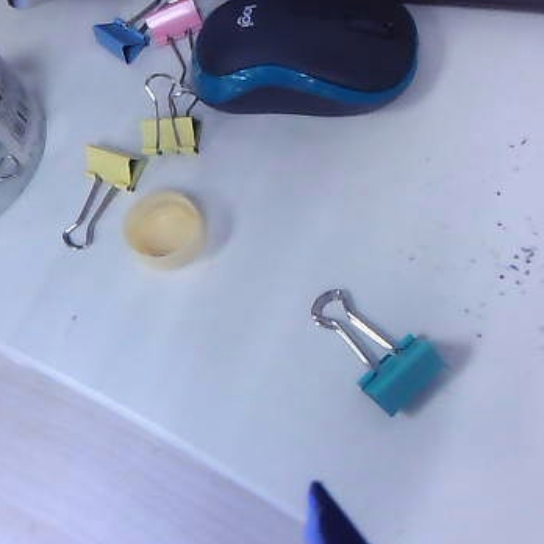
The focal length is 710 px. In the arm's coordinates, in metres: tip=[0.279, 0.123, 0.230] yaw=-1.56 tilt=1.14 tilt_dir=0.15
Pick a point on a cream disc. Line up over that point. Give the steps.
Cream disc: pixel (164, 225)
Going straight down, the gripper lands: below the image
Offset right in the image ≈ -0.055 m
Offset up in the image ≈ 0.139 m
Image right, in the arm's axes = (cos(yaw), sin(yaw)) = (cos(-1.56), sin(-1.56)) = (0.011, -1.000)
Image up, in the arm's axes = (-sin(yaw), cos(yaw)) = (1.000, 0.011)
Move = offset right × image right + offset up × image up = -0.055 × (0.011, -1.000) + 0.139 × (1.000, 0.011) = (0.138, 0.057) m
Goal = tip + move = (0.279, 0.123) + (0.138, 0.057) = (0.417, 0.180) m
Distance to move = √(0.138² + 0.057²) = 0.149 m
Lined up already (within 0.02 m)? 0.149 ≥ 0.02, so no
